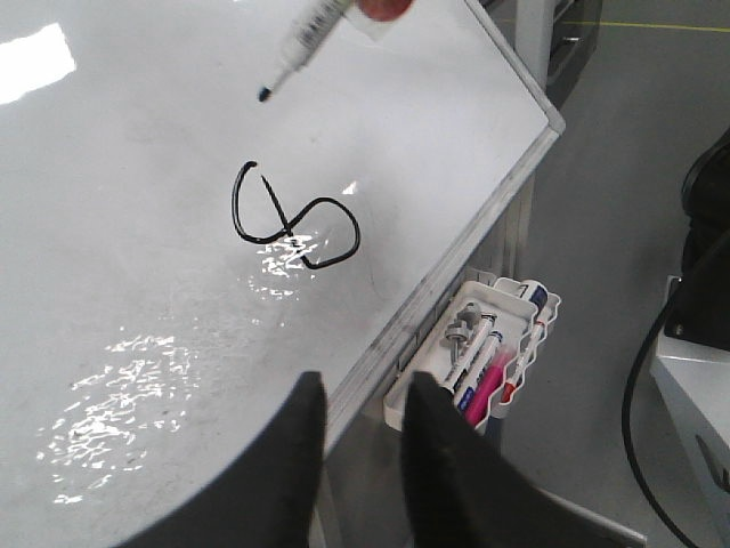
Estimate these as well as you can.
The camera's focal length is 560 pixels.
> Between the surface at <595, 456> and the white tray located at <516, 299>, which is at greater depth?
The surface at <595, 456>.
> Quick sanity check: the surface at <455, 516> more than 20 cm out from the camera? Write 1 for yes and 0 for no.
0
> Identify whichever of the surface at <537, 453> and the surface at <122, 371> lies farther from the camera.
The surface at <537, 453>.
